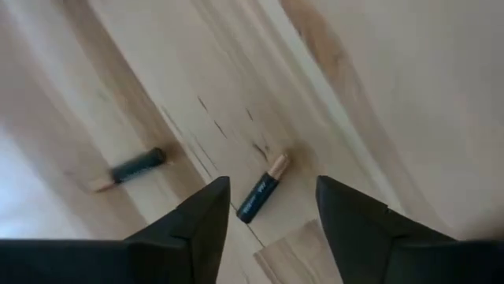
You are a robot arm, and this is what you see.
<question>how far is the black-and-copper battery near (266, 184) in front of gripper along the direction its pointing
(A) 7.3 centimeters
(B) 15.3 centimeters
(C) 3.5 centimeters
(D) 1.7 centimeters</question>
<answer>(C)</answer>
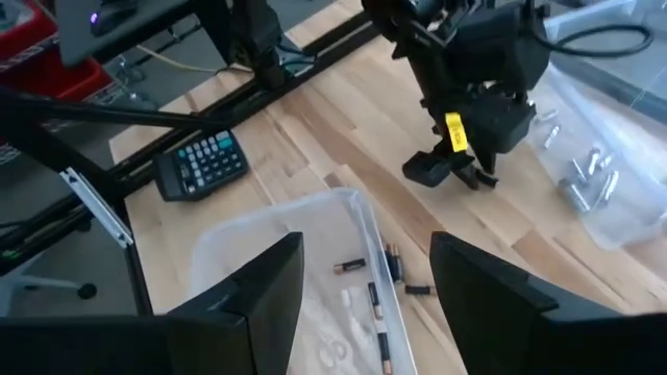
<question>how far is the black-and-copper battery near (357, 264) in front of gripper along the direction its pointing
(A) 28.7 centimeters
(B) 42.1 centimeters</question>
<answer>(A)</answer>
